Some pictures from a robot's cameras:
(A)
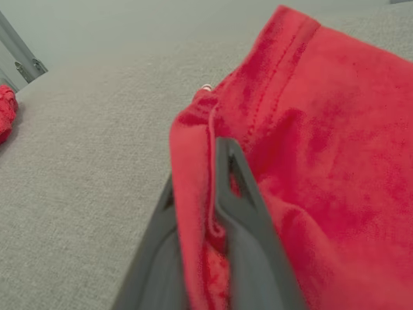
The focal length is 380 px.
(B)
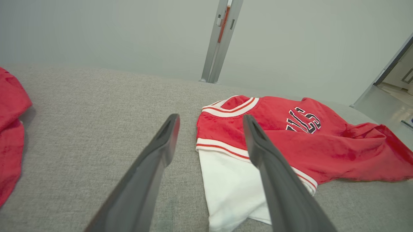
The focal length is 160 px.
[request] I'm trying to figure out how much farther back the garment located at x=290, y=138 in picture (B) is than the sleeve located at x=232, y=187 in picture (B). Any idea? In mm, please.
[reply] ~56mm
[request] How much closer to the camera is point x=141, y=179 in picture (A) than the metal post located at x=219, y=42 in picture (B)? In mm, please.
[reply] 363mm
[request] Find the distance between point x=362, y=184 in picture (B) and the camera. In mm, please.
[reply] ~233mm
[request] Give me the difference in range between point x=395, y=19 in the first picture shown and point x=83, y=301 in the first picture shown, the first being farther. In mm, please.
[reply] ~81mm
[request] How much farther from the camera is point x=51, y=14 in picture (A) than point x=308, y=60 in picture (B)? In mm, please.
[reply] 201mm
